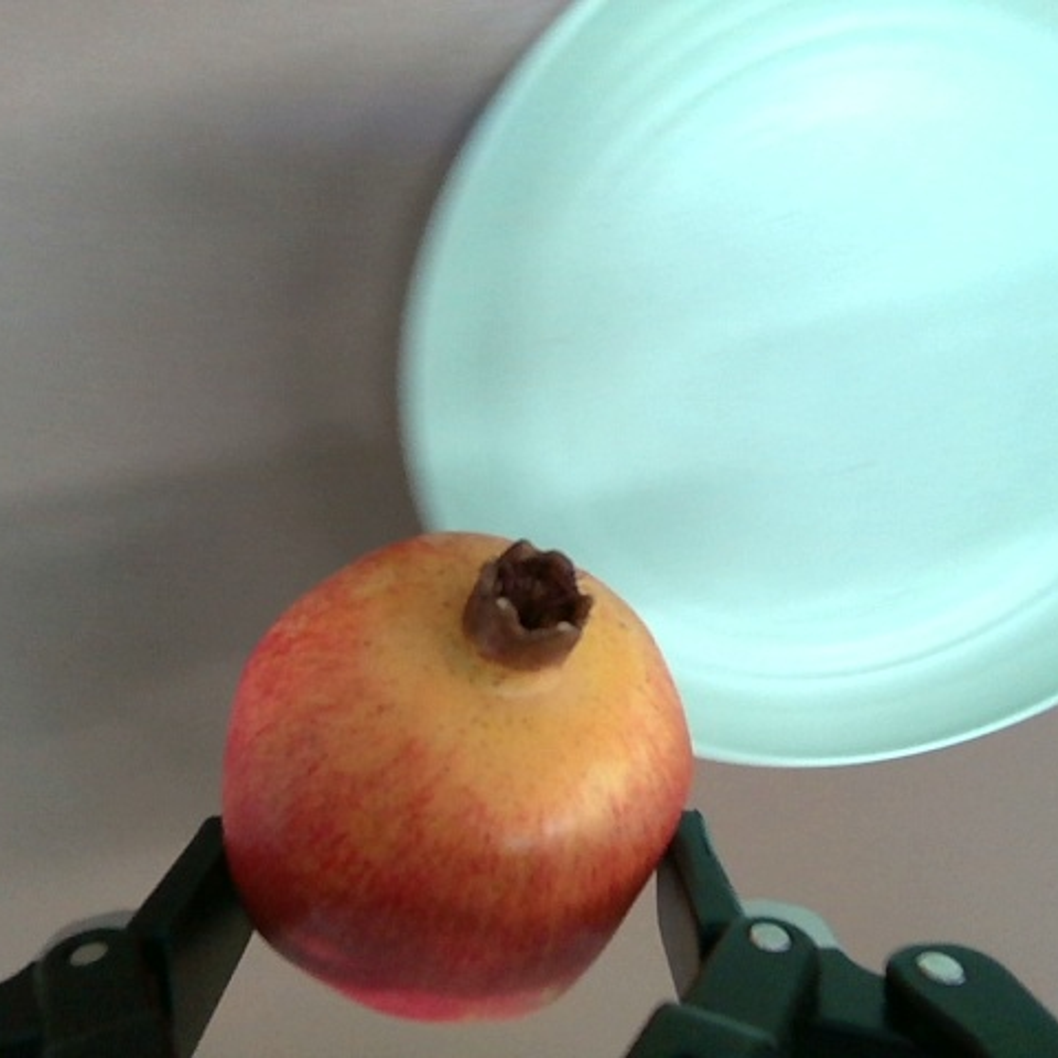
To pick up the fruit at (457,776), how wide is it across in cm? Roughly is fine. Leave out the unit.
7
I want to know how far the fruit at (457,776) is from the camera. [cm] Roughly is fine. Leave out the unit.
11
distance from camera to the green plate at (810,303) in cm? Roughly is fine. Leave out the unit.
21
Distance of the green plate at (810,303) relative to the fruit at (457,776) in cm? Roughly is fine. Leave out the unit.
16
